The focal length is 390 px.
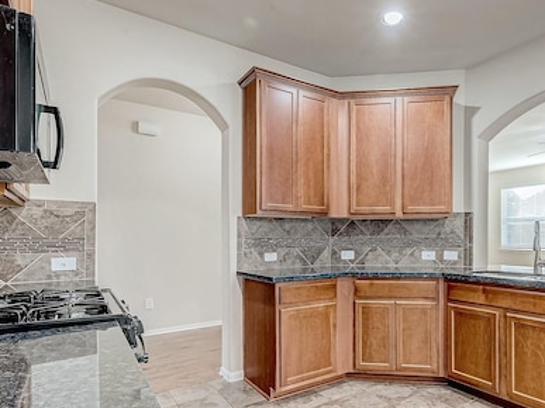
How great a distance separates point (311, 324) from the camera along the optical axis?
297 cm

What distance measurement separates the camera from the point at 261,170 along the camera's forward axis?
324cm

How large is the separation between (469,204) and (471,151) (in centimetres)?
50

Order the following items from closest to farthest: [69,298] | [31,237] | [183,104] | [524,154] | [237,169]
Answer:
[69,298] < [31,237] < [237,169] < [183,104] < [524,154]

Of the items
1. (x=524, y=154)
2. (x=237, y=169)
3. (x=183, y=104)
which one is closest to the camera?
(x=237, y=169)

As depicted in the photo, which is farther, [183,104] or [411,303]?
[183,104]

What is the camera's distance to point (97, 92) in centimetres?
303

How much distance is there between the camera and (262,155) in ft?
10.7

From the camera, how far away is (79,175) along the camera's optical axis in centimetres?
290

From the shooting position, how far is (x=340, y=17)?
296 centimetres

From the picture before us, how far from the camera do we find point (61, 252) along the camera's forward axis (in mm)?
2763

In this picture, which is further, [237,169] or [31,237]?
[237,169]

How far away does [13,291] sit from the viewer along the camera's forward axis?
2326 millimetres

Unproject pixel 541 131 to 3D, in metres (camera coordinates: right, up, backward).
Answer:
(3.86, 1.05, -5.18)

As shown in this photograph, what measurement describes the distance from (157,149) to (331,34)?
8.96ft

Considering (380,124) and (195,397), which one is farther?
(380,124)

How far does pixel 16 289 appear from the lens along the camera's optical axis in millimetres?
2507

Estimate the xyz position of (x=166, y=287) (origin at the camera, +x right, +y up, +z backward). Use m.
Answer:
(-1.24, -1.04, -5.00)

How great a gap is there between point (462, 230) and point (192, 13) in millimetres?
2831

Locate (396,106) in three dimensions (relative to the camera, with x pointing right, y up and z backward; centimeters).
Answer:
(113, 87, -348)

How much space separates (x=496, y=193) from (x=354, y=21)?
6.85m

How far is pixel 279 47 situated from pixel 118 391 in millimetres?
3222

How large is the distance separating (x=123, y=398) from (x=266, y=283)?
7.30 feet
